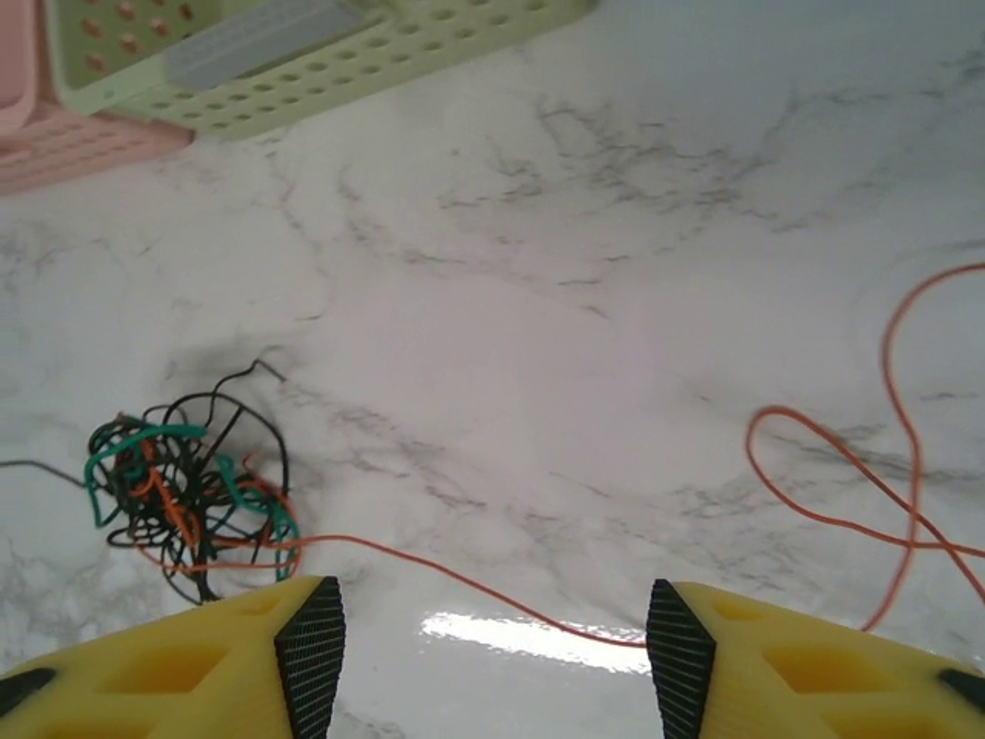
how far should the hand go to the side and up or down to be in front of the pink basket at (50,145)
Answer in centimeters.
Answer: left 22.2cm, up 4.4cm
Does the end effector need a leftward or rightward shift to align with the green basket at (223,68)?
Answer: left
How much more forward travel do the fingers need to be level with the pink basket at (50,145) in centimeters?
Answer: 24.8cm
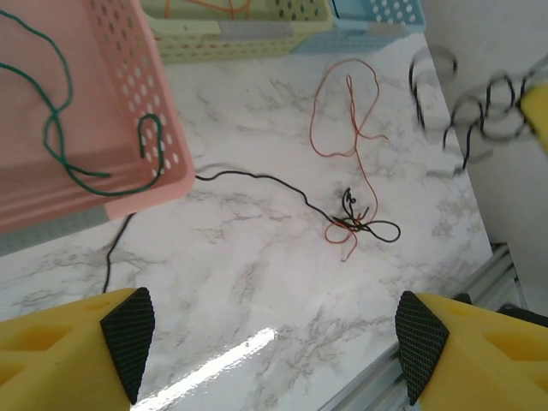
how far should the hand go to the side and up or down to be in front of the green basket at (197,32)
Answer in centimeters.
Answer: left 6.4cm, up 6.4cm
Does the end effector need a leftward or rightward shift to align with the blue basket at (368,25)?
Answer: right
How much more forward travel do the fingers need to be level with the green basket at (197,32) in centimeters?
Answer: 22.3cm
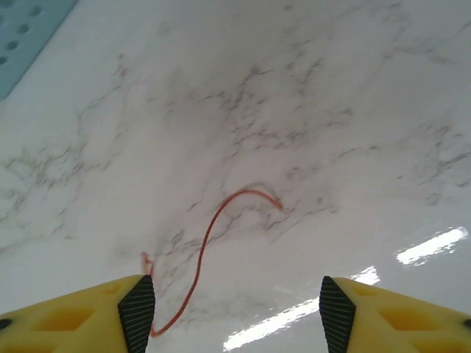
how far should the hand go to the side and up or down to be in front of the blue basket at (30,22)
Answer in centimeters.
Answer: left 13.0cm, up 8.2cm
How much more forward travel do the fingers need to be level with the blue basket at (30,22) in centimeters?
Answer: 13.6cm
